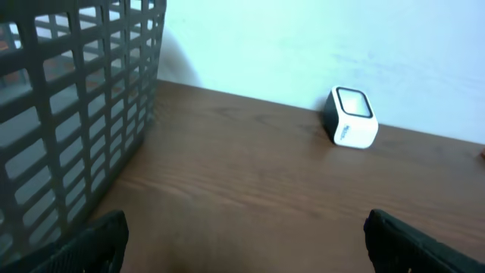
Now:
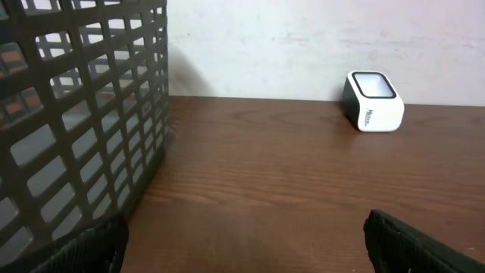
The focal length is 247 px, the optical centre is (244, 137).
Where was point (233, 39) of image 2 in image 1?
[228, 33]
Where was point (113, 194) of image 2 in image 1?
[88, 178]
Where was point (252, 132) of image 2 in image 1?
[234, 130]
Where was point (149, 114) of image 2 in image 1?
[135, 101]
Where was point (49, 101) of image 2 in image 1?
[39, 84]
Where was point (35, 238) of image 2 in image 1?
[6, 220]
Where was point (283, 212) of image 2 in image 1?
[254, 214]
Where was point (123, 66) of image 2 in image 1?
[116, 51]
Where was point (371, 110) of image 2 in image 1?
[348, 126]
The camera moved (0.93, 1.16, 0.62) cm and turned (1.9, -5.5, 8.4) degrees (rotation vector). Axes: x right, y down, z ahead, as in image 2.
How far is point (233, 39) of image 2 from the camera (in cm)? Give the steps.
Match in image 1: (228, 33)
Lens distortion: small
With the camera's turn undone = (228, 33) rotated by (-1.9, 5.5, -8.4) degrees = (238, 45)
Disparity in y = 45 - 39 = 6 px, too small to triangulate
Depth by eye ~ 54.6 cm
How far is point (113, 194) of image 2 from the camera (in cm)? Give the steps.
Match in image 1: (88, 178)
Lens distortion: small
With the camera's turn undone = (88, 178) rotated by (-1.9, 5.5, -8.4) degrees = (126, 204)
Disparity in x = 126 - 113 = 13 px
Pixels from centre = 126 - 244 = -118 px
Depth = (focal length * move right - pixels from centre * move ahead) / disparity = (247 * 0.93 - (-118) * 0.62) / 13 = (229.71 - (-73.16)) / 13 = 302.87 / 13 = 23.3 cm
